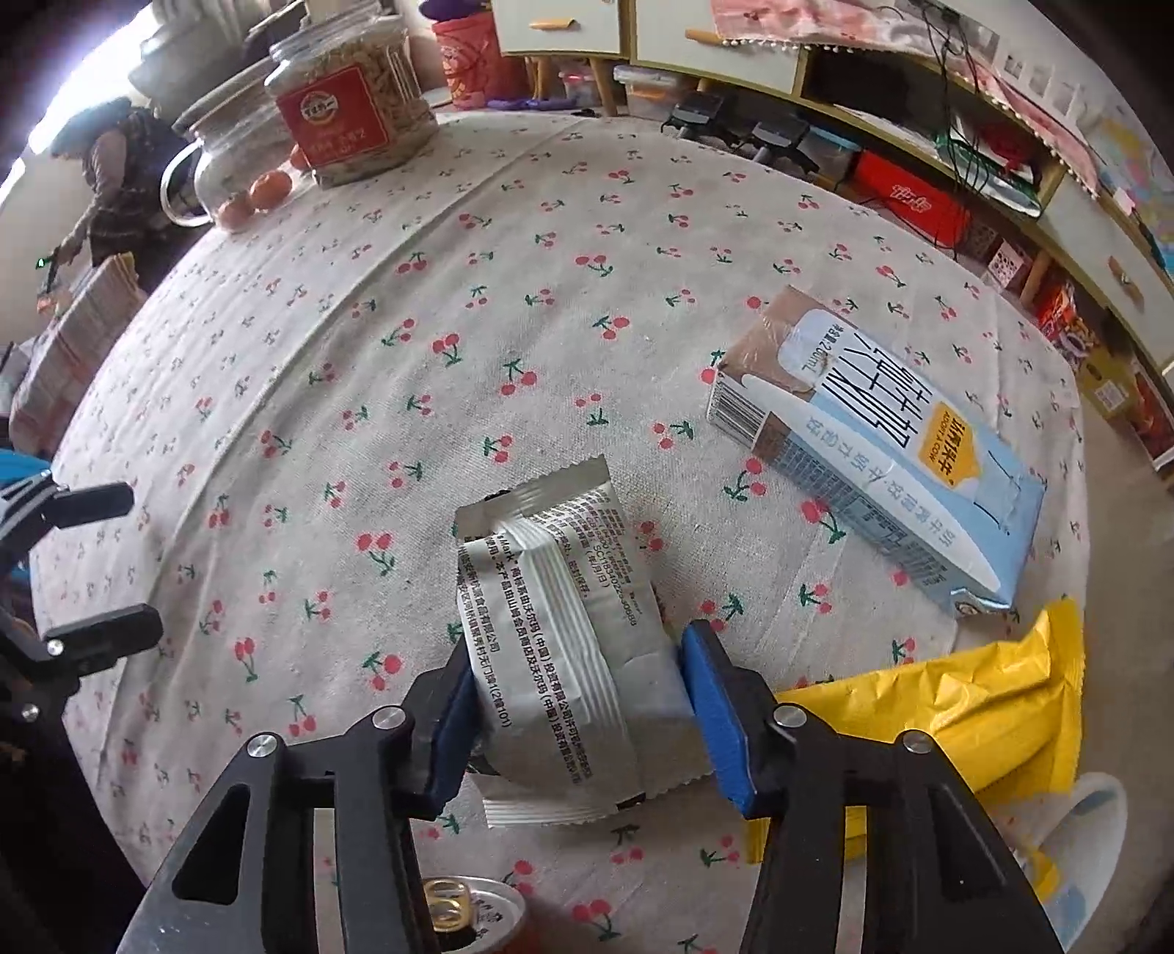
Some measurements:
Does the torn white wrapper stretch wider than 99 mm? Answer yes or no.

No.

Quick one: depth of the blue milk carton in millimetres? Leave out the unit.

110

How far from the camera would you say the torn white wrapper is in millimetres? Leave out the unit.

93

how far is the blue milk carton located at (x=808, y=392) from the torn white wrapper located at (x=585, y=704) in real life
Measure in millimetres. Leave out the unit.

98

